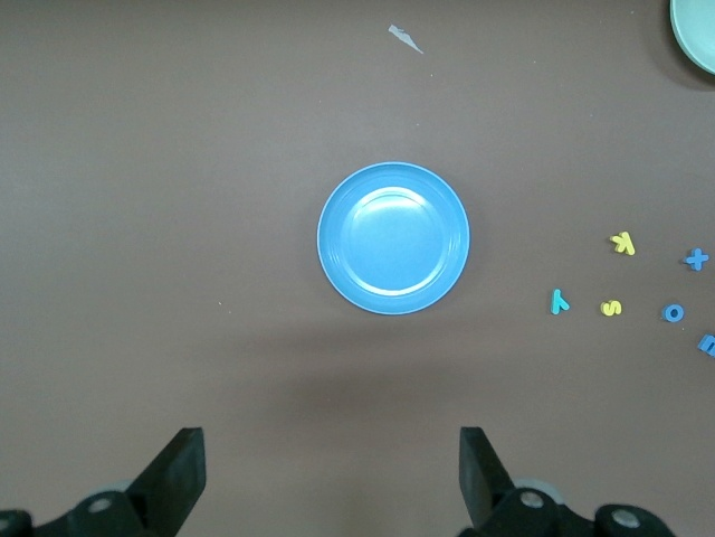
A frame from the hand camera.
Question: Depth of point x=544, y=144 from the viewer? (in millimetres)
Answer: 572

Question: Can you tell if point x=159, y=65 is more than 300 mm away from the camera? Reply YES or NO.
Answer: YES

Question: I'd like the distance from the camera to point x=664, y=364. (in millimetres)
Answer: 601

